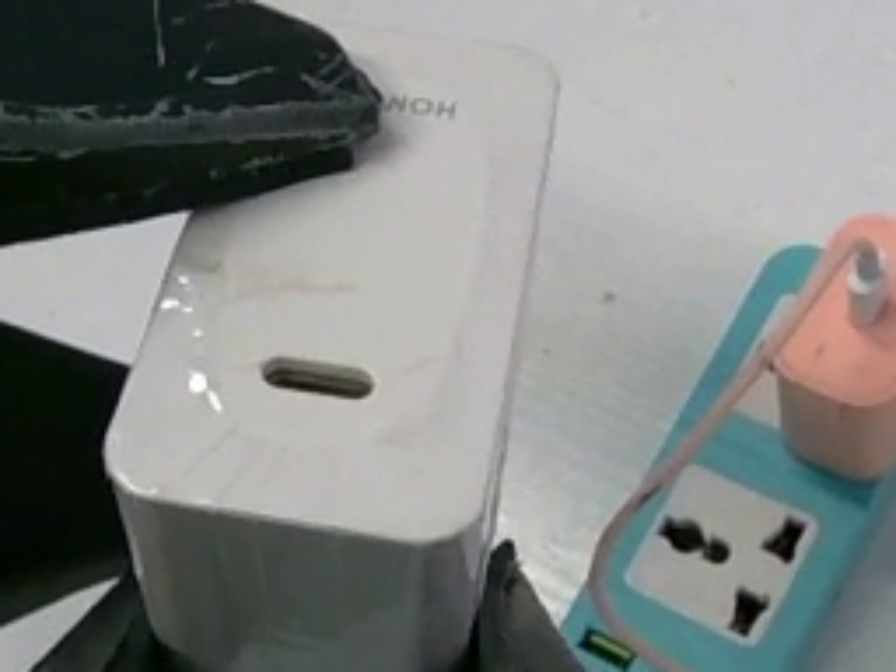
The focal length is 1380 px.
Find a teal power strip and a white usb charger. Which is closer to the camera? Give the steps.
Teal power strip: at (736, 561), depth ≈ 31.1 cm
White usb charger: at (309, 435), depth ≈ 10.3 cm
Comparison: 10.3 < 31.1
Closer: white usb charger
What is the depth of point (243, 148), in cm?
11.4
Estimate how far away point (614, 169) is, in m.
0.395
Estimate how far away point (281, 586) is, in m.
0.107
